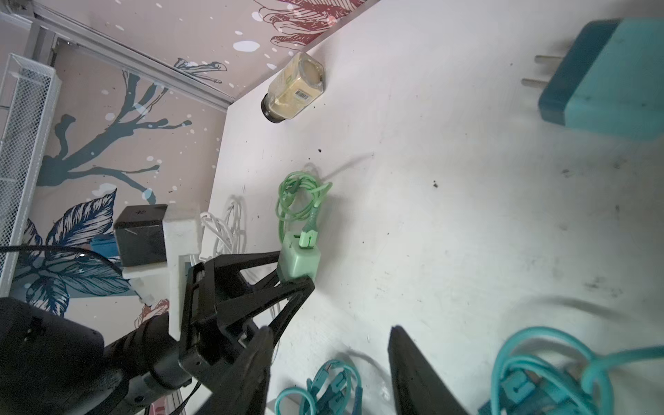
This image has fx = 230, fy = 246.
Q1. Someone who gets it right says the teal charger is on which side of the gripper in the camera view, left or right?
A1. Right.

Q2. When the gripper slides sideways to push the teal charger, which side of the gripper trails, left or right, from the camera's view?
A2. Left.

